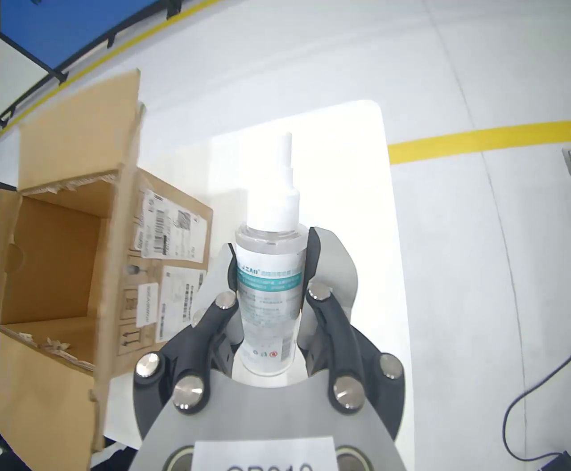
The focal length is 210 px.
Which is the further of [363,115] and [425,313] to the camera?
[425,313]

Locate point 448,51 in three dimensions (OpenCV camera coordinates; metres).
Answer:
(0.815, -0.881, 0.932)

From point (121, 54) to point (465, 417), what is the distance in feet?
9.99

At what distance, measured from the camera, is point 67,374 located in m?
0.22

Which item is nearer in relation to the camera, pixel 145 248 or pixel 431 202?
pixel 145 248

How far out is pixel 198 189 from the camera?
40.5 cm

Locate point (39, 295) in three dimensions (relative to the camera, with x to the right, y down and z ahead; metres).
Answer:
(-0.456, 0.115, 0.386)

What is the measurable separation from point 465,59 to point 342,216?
1.26 meters

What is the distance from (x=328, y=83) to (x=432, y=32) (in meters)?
0.58

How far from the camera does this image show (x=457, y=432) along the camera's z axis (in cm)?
63.3

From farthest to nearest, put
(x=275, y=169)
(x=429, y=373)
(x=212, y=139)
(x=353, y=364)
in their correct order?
1. (x=429, y=373)
2. (x=212, y=139)
3. (x=275, y=169)
4. (x=353, y=364)

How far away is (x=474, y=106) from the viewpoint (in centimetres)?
84.3

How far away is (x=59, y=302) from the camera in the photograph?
0.42 m

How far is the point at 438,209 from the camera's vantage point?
30.35 inches

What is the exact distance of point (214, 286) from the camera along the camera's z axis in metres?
0.09

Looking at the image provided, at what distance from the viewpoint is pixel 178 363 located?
66 mm

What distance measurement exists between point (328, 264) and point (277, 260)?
2.3 centimetres
